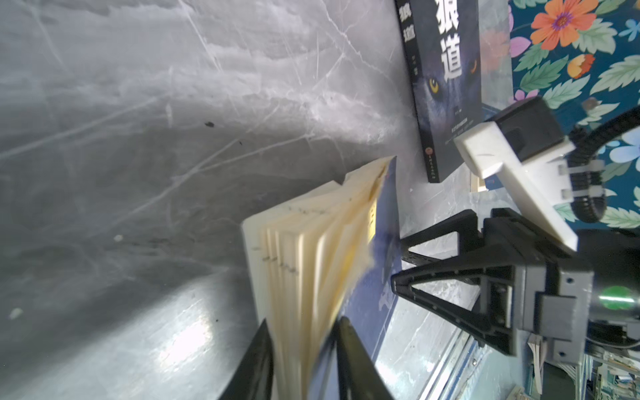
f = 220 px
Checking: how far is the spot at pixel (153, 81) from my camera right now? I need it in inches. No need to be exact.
The depth is 4 in.
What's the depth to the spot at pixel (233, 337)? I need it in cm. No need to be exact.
14 cm or so.
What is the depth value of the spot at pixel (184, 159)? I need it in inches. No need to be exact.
Depth: 5 in.
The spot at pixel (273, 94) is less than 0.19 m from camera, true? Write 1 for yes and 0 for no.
1
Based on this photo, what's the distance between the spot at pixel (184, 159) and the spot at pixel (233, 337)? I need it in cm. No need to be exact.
It's about 10 cm.
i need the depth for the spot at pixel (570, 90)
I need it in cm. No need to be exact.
Maybe 47 cm.
